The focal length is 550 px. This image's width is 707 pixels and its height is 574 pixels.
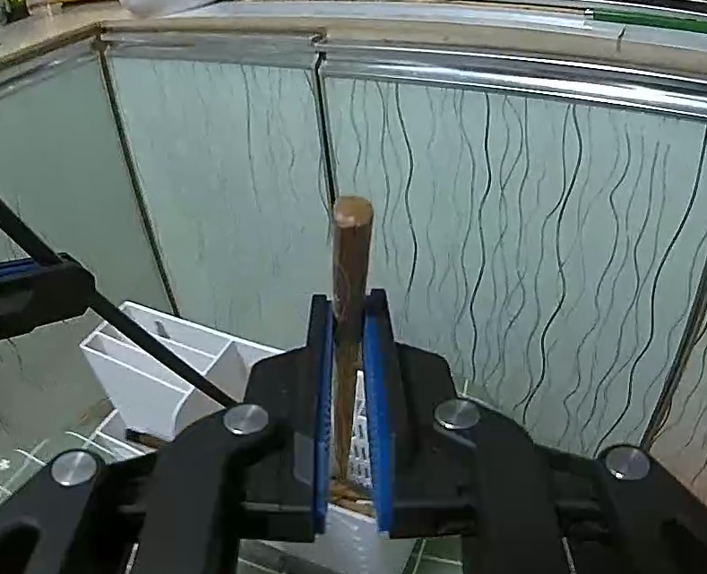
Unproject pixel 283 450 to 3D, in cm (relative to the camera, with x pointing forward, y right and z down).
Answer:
(8.3, -1.1, 2.6)

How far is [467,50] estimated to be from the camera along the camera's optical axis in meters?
0.48

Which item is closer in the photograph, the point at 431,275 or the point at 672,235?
the point at 672,235

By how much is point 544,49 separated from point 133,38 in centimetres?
60.6

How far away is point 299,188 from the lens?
27.87 inches

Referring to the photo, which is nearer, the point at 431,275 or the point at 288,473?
the point at 288,473

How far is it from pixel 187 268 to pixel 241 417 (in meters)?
0.96

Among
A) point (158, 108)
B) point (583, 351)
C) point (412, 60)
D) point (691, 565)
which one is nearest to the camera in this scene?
point (691, 565)

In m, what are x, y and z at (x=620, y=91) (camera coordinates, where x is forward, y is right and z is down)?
(0.416, 0.234, -0.160)

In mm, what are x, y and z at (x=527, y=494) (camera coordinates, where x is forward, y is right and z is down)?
(69, 23, 29)

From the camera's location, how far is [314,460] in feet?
0.27

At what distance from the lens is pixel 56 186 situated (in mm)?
809

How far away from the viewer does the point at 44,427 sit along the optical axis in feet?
3.02

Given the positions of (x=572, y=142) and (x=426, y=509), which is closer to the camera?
(x=426, y=509)

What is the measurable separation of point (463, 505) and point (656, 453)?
67.9cm

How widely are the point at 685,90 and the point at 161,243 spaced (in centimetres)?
90.2

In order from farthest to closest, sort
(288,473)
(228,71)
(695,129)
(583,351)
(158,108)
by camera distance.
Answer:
1. (158,108)
2. (228,71)
3. (583,351)
4. (695,129)
5. (288,473)

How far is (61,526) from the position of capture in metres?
0.06

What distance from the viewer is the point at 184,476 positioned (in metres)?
0.07

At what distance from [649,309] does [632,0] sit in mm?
329

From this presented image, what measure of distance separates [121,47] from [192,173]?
0.774ft

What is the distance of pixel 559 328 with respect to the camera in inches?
23.81

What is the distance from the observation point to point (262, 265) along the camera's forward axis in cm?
85.2
